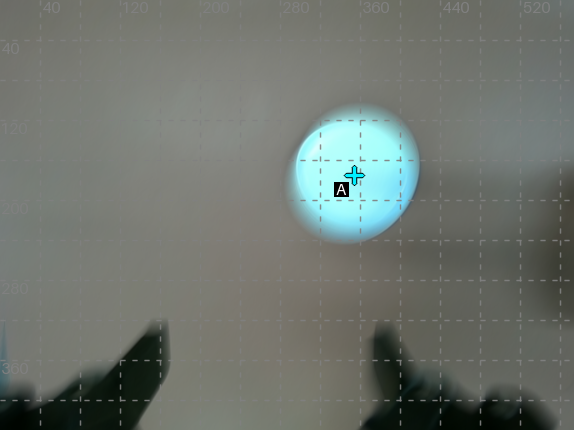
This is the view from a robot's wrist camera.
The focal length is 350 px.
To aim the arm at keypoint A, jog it 11cm to the right and 10cm up.
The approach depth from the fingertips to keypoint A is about 39cm.
